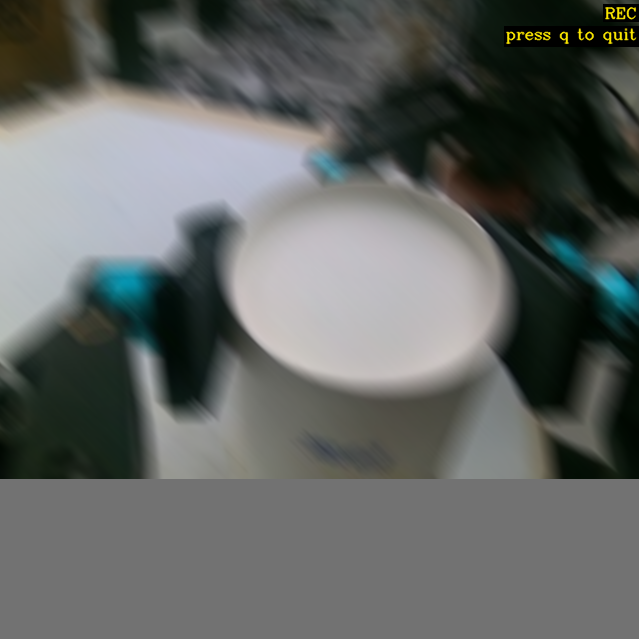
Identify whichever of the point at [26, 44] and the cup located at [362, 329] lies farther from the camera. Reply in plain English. It's the point at [26, 44].
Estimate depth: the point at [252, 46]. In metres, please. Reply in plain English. Approximately 3.48 metres.
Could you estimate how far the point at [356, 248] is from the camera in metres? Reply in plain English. Roughly 0.10 metres from the viewpoint.
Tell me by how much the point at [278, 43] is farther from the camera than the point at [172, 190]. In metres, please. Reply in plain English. It's 3.40 metres farther away.
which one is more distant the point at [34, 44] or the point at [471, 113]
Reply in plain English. That's the point at [34, 44].
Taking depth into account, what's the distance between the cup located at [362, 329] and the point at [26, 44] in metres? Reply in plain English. They're about 2.70 metres apart.
